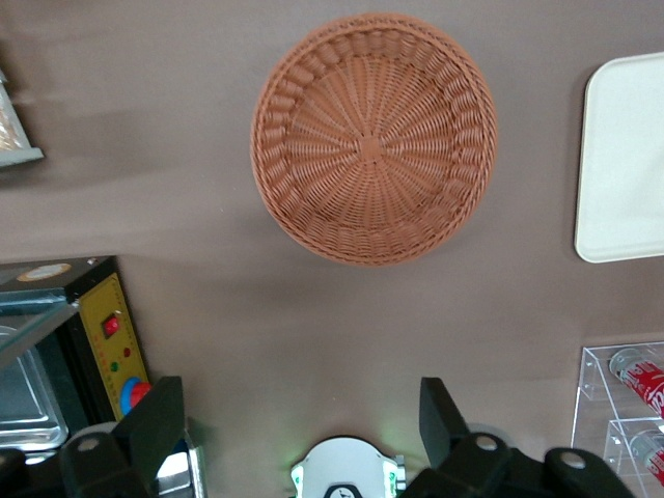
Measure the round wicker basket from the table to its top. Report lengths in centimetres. 6.0
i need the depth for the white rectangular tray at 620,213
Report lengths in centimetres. 55.4
